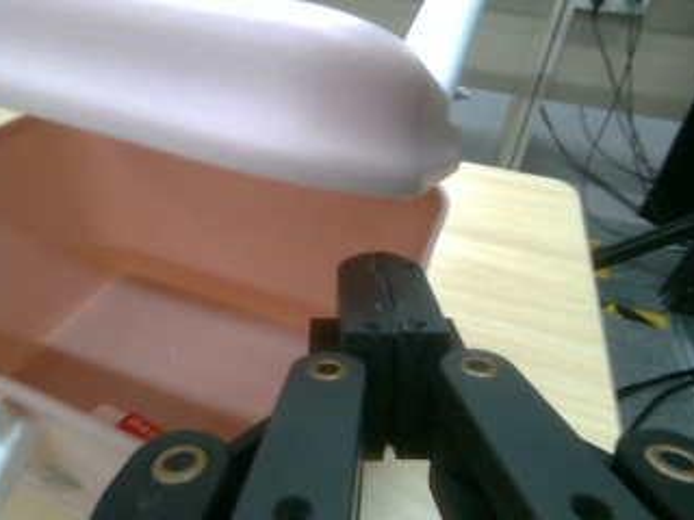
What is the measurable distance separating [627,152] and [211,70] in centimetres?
204.7

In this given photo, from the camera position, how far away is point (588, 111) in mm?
1916

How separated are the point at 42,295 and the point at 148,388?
0.085 m

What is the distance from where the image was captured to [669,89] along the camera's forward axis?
1322 millimetres

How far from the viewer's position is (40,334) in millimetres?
273

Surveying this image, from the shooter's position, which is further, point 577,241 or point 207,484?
point 577,241

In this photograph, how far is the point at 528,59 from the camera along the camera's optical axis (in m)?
1.418

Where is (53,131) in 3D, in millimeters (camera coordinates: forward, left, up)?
(249, 160, 70)

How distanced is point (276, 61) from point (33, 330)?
27.0 centimetres

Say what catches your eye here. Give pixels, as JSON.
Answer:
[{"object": "lid", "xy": [174, 87]}]

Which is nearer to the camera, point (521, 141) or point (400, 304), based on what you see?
point (400, 304)

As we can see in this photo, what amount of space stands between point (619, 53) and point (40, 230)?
150.2 cm

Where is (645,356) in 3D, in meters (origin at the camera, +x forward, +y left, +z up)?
(1.118, -0.698, -0.226)

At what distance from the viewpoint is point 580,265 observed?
1.225 ft

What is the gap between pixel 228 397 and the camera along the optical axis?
26.3cm

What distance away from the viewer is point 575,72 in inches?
54.47

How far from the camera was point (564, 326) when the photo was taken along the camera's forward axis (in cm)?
32.2

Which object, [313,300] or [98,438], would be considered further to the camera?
[313,300]
